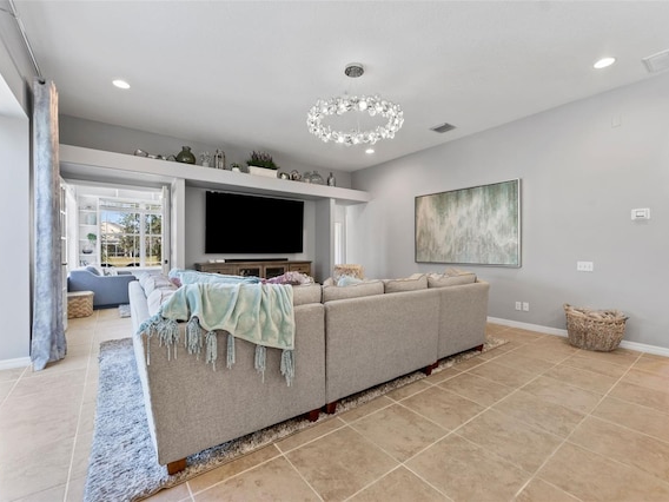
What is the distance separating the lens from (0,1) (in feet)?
7.31

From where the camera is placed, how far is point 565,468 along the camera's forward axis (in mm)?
1513

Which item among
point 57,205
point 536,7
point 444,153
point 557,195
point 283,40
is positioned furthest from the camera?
point 444,153

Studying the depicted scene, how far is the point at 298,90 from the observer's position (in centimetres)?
342

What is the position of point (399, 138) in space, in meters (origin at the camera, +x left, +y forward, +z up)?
(-1.03, 4.87, 1.75)

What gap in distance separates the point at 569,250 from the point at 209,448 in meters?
4.13

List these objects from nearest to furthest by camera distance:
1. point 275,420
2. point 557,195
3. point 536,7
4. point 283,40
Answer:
point 275,420 < point 536,7 < point 283,40 < point 557,195

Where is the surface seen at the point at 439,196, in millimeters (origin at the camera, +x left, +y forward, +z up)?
(-1729, 5083, 895)

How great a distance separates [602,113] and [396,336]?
346 centimetres

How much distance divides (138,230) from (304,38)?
766cm

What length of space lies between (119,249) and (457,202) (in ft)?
26.7

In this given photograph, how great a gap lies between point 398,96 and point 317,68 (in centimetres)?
100

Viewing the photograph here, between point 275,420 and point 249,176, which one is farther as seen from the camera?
point 249,176

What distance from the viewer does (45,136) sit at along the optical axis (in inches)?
119

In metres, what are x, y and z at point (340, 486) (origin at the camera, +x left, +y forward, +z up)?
(-0.03, 1.45, -1.08)

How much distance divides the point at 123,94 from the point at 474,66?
373cm

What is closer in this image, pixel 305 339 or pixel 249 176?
pixel 305 339

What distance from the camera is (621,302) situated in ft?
10.7

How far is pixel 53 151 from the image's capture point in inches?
122

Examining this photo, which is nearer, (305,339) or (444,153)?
(305,339)

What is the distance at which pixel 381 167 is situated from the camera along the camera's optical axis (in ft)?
20.6

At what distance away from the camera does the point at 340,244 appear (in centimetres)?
756

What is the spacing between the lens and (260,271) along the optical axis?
5.70 m
